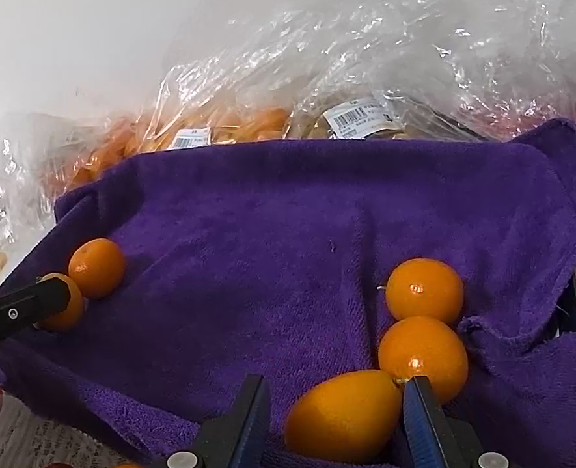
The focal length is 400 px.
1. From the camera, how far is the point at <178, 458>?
The point at <178, 458> sits about 7.4 cm away.
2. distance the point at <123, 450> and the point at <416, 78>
Approximately 30.4 cm.
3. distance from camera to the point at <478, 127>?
The point at <478, 127> sits about 25.6 cm away.
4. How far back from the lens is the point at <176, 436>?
About 11.5 cm.
